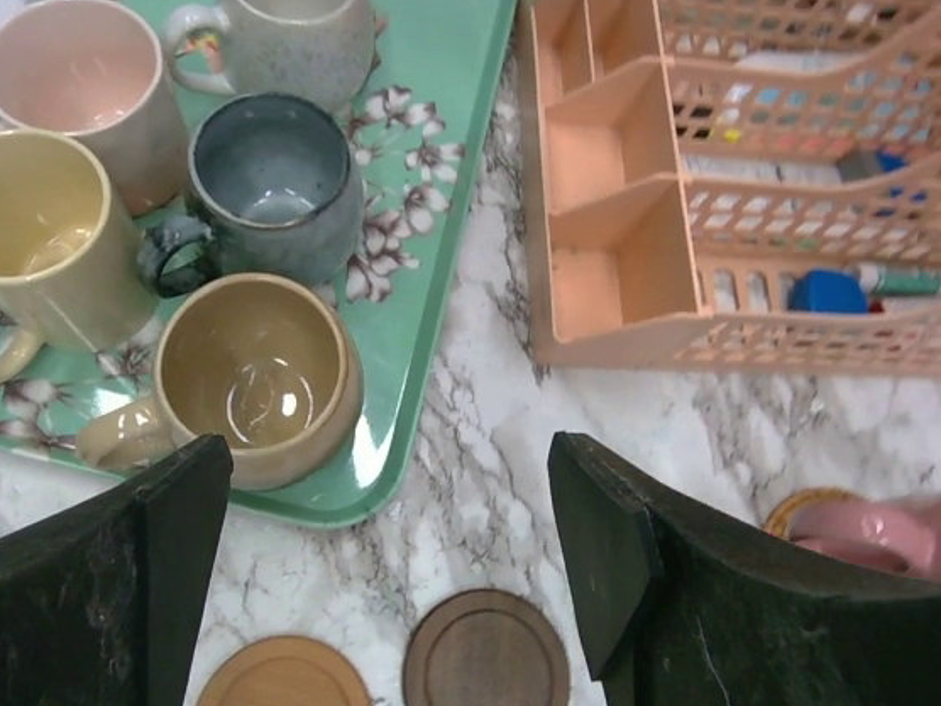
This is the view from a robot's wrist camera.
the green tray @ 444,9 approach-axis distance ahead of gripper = 43.2 centimeters
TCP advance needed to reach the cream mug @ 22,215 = 19.7 centimeters
